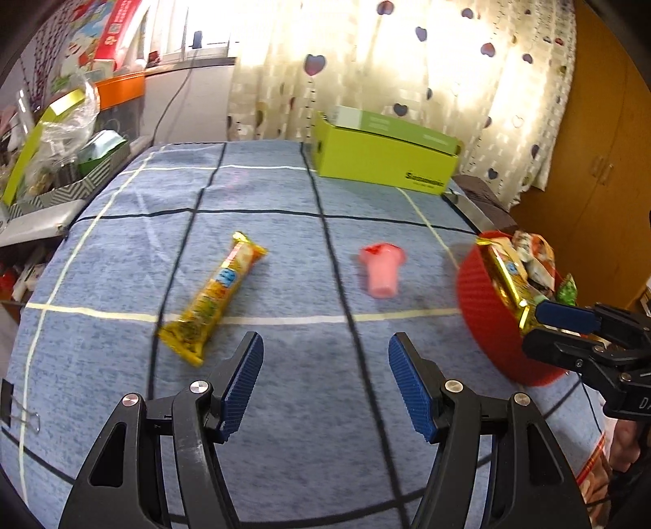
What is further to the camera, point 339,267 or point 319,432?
point 339,267

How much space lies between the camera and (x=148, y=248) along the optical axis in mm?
216

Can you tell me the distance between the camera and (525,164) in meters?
0.67

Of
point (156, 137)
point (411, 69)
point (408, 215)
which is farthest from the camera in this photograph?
point (156, 137)

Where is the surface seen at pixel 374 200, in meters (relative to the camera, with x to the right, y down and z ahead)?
(0.078, -0.111, 0.368)

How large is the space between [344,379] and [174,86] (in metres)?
0.81

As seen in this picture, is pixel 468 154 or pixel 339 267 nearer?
pixel 339 267

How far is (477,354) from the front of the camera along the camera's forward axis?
0.20 m

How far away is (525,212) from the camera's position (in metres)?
0.81

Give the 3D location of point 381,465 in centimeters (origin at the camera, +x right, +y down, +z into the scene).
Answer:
(3.8, 12.8, 12.7)

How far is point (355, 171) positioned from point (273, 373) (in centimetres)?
35.2

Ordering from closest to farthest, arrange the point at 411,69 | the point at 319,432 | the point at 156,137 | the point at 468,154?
the point at 319,432
the point at 411,69
the point at 156,137
the point at 468,154

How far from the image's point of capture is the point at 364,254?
0.765 feet

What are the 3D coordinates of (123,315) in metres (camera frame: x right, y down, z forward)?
(-0.170, 0.036, 0.160)

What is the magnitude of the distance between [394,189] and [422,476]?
0.42 meters

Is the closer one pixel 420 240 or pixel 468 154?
pixel 420 240

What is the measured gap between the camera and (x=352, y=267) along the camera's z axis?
25.4 centimetres

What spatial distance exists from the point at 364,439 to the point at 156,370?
0.15m

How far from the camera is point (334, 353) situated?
7.21 inches

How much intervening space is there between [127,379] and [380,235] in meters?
0.30

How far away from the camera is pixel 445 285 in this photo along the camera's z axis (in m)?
0.26

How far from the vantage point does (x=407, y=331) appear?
209mm

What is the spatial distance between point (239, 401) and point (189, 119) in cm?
77.4
